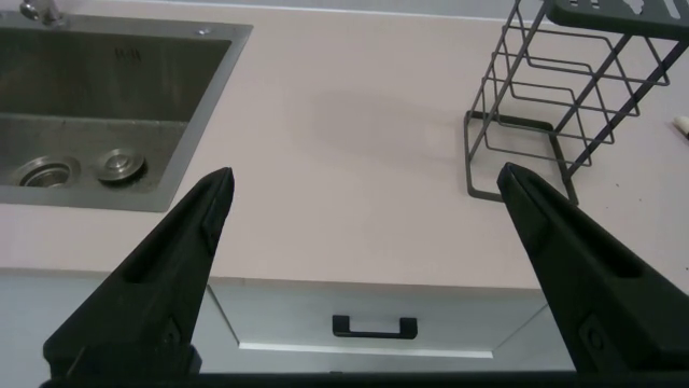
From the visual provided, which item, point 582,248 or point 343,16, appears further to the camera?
point 343,16

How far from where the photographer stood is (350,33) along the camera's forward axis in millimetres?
642

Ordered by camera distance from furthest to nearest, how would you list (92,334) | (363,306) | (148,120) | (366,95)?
(148,120)
(366,95)
(363,306)
(92,334)

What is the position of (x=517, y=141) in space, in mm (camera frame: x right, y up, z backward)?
(226, 75, -454)

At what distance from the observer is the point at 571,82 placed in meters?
0.569

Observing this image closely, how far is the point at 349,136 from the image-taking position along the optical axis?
1.476ft

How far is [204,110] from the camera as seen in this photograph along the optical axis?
1.560ft

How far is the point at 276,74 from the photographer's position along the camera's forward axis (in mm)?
540

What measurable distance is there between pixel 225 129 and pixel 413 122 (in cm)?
24.8

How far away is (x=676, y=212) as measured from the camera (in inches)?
15.43

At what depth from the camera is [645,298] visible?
7.5 cm

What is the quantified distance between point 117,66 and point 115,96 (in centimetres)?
6.7

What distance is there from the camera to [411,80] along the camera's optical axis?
1.791ft

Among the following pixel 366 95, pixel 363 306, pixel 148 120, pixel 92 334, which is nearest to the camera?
pixel 92 334

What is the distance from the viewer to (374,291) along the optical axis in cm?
32.1

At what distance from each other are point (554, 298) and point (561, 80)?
1.969ft

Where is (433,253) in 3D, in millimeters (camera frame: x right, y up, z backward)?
(88, -53, -341)

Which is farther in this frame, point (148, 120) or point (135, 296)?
point (148, 120)

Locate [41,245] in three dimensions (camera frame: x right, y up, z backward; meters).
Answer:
(-0.287, -0.043, -0.334)

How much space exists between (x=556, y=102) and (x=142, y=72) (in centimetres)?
70.6

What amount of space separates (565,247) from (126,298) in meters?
0.108

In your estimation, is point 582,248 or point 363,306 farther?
point 363,306

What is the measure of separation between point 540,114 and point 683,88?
0.290 metres
